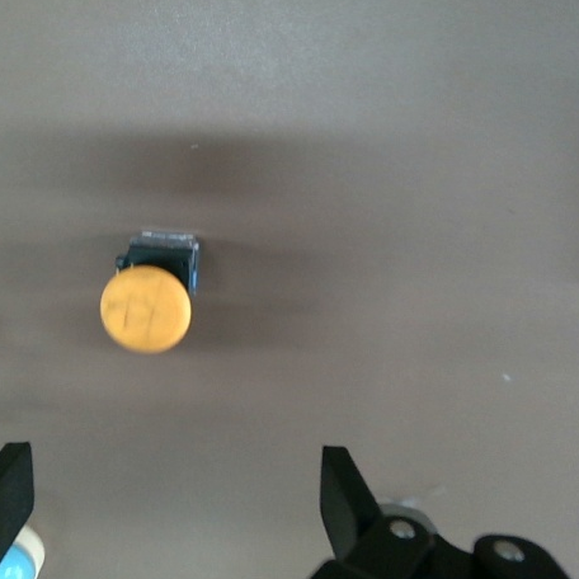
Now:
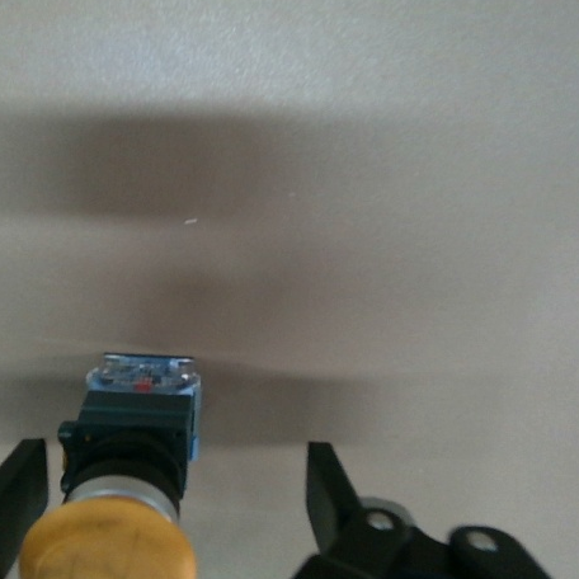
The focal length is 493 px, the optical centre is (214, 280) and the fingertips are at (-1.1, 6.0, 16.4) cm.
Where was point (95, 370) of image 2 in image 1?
[135, 237]
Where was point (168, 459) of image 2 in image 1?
[178, 271]
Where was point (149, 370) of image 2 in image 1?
[168, 239]
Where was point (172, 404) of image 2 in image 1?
[181, 251]
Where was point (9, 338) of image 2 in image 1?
[82, 220]
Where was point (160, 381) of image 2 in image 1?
[174, 243]
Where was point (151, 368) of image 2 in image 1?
[169, 238]
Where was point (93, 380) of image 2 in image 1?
[134, 241]
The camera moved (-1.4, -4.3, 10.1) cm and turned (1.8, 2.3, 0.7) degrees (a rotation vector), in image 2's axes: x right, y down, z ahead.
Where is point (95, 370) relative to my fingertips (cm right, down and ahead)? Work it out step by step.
Match in image 1: (135, 237)
Lens distortion: small
With the camera's turn undone = (135, 237) rotated by (-1.8, -2.3, -0.7) degrees = (114, 253)
Shift in y = 253 - 370 = -117 px
Pixels from centre = 253 - 280 = -27 px
Depth = (focal length × move down - pixels from centre × move ahead) / shift = (493 × (-4.3) - (-27) × 10.1) / (-117) = (-2119.9 - (-272.7)) / (-117) = -1847.2 / (-117) = 15.8 cm
Right of the camera = (x - centre x) × depth / focal length = (95 - 214) × 15.8 / 493 = -3.8 cm
Down from the camera = (y - centre y) × depth / focal length = (370 - 280) × 15.8 / 493 = 2.9 cm
Offset = (right, down, depth) - fingertips = (-3.8, 2.9, 15.8) - (-1.1, 6.0, 16.4) = (-2.7, -3.1, -0.6) cm
Between the fingers? no
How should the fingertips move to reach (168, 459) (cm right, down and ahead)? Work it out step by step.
Match in image 1: (178, 271)
Lens distortion: small
With the camera's turn undone = (178, 271) rotated by (-1.8, -2.3, -0.7) degrees = (158, 287)
Shift in y = 287 - 459 = -172 px
Pixels from centre = 287 - 280 = 7 px
Depth = (focal length × move down - pixels from centre × move ahead) / shift = (493 × (-4.3) - 7 × 10.1) / (-172) = (-2119.9 - 70.7) / (-172) = -2190.6 / (-172) = 12.7 cm
Right of the camera = (x - centre x) × depth / focal length = (168 - 214) × 12.7 / 493 = -1.2 cm
Down from the camera = (y - centre y) × depth / focal length = (459 - 280) × 12.7 / 493 = 4.6 cm
Offset = (right, down, depth) - fingertips = (-1.2, 4.6, 12.7) - (-1.1, 6.0, 16.4) = (-0.1, -1.4, -3.7) cm
Between the fingers? maybe
